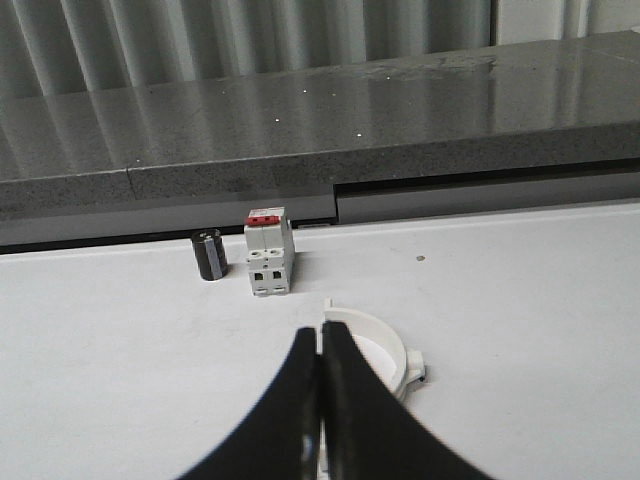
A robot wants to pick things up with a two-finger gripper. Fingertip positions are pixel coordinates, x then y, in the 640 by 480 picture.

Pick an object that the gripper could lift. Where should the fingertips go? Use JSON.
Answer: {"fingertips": [[187, 267], [236, 255]]}

